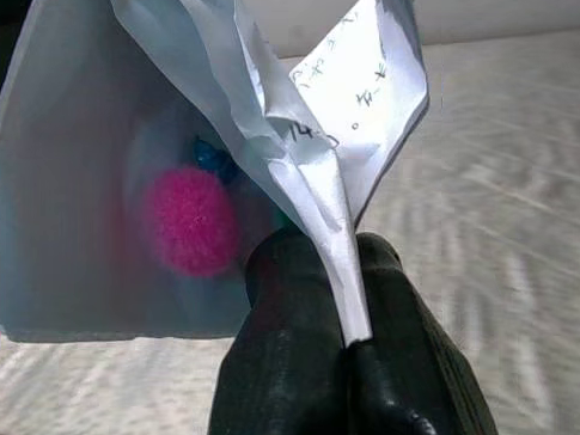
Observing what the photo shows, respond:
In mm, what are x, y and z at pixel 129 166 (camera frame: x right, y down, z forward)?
(-33, -10, 99)

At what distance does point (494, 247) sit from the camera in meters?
0.619

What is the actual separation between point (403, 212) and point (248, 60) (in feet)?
2.124

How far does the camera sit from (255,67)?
3.49 inches

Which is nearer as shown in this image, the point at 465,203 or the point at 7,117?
the point at 7,117

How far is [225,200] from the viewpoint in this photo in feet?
0.336

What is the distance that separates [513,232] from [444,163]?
201 mm

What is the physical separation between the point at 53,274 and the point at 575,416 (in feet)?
1.564

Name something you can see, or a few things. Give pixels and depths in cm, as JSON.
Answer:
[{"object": "packet", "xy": [169, 176], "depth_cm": 10.1}]

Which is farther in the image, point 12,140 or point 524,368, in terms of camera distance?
point 524,368

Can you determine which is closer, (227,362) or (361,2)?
(227,362)

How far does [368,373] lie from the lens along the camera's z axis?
0.196 feet

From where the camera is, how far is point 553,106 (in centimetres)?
89.7

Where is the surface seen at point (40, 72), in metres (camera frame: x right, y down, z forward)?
(-0.042, -0.024, 0.082)

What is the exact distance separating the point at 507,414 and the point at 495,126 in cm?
58.4

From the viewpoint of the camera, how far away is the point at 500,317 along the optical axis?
52.7 cm

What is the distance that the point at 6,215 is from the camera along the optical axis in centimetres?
7.9

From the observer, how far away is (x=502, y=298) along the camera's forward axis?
54.8 cm
